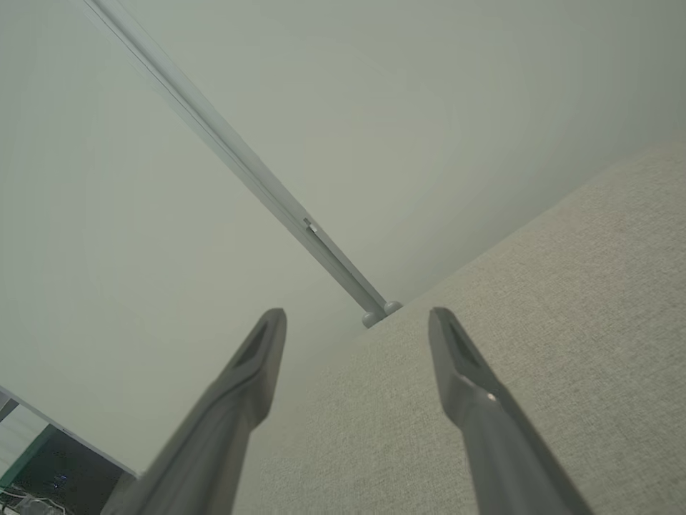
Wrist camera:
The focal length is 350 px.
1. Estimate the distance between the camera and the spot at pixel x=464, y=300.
About 38.1 cm
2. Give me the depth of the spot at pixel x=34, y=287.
About 85.5 cm
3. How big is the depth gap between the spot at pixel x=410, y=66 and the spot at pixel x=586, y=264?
About 32.0 cm
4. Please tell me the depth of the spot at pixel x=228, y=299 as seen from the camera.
About 83.6 cm
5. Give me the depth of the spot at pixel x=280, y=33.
About 61.1 cm
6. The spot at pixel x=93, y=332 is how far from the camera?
About 89.9 cm
